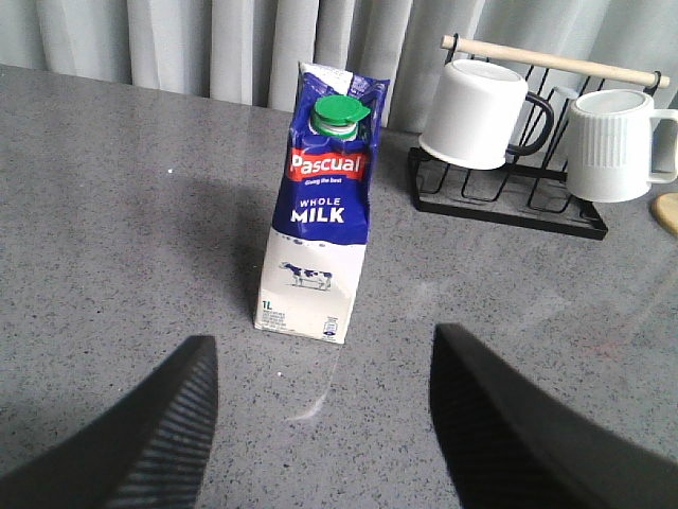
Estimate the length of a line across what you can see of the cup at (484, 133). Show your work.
Actual size ~ 10.5 cm
Edge pixels: (473, 168), (507, 69)
Apparent size = sqrt((507 - 473)**2 + (168 - 69)**2) = 105 px
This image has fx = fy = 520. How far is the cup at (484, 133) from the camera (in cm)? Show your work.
Depth = focal length * actual size / apparent size = 520 * 10.5 / 105 = 52.0 cm
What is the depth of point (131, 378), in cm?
36.9
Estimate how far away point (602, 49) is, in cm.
70.9
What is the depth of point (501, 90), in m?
0.504
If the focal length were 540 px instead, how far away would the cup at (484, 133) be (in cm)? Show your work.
Depth = focal length * actual size / apparent size = 540 * 10.5 / 105 = 54.0 cm
